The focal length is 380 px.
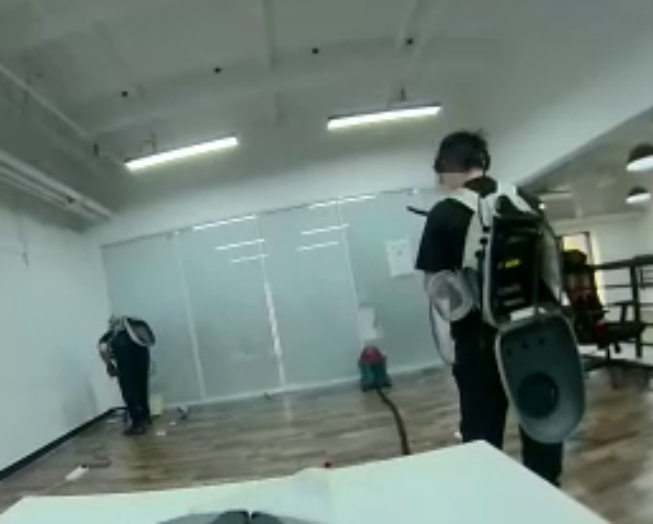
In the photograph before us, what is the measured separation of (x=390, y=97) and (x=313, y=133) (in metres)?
1.083

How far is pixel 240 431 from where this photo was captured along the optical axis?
3.106 m

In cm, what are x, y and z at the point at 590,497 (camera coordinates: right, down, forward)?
(124.5, 97.9, 141.4)

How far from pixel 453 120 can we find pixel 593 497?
15.867 feet

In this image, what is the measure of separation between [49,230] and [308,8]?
140.77 inches

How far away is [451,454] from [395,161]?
483.4 centimetres

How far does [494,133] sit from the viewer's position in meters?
4.873

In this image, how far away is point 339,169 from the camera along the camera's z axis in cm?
502.3

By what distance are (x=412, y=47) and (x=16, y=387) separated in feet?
17.280

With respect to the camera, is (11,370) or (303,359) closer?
(11,370)

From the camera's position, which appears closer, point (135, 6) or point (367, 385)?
point (135, 6)

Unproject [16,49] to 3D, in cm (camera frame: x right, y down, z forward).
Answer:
(-250.7, -196.9, 251.3)

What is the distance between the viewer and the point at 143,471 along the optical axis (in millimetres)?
2278

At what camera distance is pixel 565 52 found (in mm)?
3292

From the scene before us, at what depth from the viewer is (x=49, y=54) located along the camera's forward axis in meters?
2.808

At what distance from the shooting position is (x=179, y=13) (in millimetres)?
2987

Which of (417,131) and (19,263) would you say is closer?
(19,263)

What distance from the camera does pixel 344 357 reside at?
4648 mm

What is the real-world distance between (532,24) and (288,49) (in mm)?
2492

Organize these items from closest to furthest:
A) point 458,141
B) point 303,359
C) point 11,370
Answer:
point 458,141 → point 11,370 → point 303,359

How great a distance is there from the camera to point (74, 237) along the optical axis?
13.867ft

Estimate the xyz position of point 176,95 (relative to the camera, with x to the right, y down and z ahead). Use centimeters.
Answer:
(-155.2, -186.6, 391.1)

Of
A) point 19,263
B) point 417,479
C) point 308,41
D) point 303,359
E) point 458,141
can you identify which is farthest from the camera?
point 303,359
